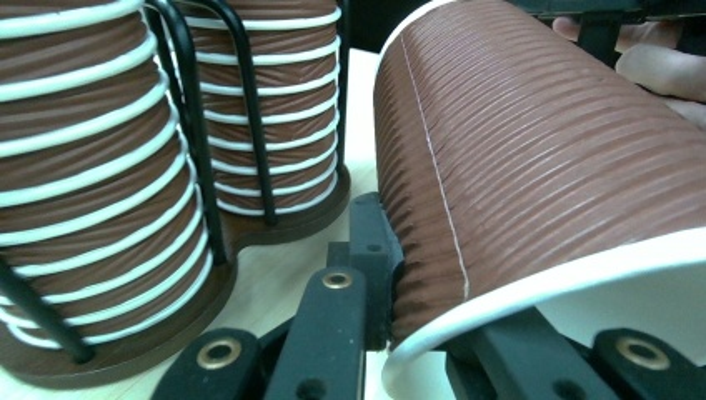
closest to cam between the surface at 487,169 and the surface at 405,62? surface at 487,169
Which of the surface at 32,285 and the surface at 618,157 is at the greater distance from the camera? surface at 32,285
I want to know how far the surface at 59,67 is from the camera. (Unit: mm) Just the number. 95
